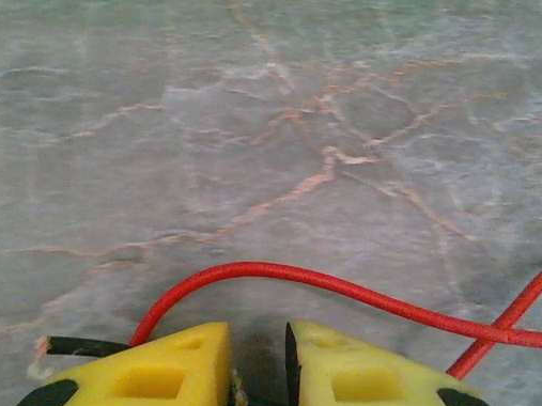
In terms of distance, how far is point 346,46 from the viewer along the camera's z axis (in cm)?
12.0

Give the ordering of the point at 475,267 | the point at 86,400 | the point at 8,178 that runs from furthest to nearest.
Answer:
1. the point at 475,267
2. the point at 8,178
3. the point at 86,400

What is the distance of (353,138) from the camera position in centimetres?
11.6

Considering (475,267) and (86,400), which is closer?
(86,400)

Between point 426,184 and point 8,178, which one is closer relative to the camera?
point 8,178

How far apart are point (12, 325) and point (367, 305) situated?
83 millimetres

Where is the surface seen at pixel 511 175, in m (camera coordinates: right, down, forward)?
(0.069, -0.008, 0.124)

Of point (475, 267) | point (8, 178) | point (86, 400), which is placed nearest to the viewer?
point (86, 400)

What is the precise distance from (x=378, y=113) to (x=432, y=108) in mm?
17

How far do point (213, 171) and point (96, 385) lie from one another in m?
0.056

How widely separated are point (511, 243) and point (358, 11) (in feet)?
0.259

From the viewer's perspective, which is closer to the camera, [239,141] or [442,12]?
[239,141]

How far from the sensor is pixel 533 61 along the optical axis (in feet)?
0.438

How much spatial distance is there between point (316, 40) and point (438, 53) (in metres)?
0.038

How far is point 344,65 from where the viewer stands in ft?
0.391

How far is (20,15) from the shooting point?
0.102 metres

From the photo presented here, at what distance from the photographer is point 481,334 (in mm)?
100

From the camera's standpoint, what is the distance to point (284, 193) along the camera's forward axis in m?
0.109

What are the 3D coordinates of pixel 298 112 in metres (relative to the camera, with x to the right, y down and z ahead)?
(0.007, -0.024, 0.114)

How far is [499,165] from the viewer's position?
0.407 feet

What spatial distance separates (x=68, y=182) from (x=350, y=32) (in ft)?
0.286

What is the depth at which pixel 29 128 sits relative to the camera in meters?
0.098

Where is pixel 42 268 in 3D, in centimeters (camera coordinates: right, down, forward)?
(-5.2, 1.5, 9.3)
